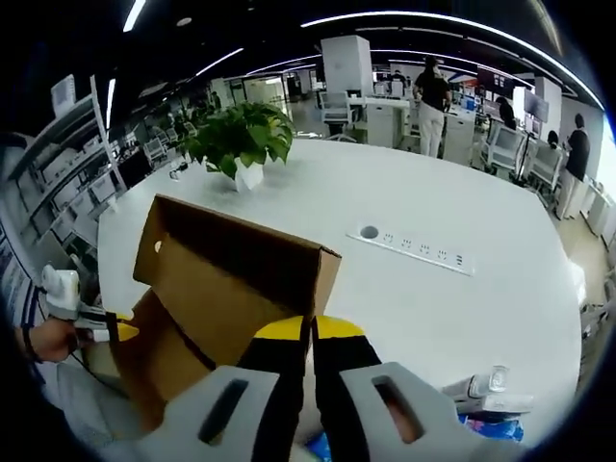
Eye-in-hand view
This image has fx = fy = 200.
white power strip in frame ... yes
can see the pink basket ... no
